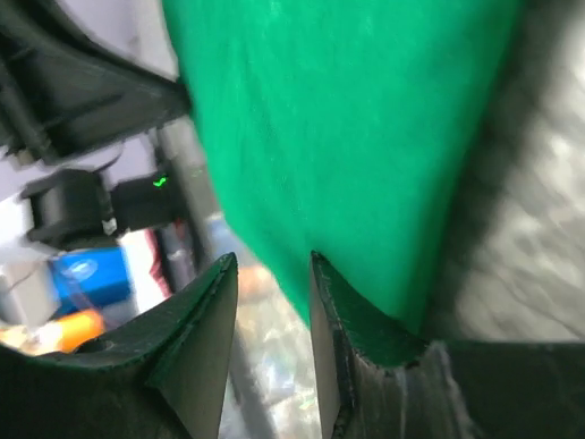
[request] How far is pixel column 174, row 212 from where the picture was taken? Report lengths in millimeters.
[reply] It's 506mm away.
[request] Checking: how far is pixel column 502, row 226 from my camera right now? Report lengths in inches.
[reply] Maybe 3.0in.
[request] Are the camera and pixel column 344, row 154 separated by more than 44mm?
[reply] yes
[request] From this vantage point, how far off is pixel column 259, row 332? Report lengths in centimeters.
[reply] Somewhere near 28.3cm.
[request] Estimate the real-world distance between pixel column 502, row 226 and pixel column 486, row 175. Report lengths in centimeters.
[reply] They're about 0.9cm apart.
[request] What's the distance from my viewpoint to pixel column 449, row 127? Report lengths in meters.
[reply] I'd say 0.074m.
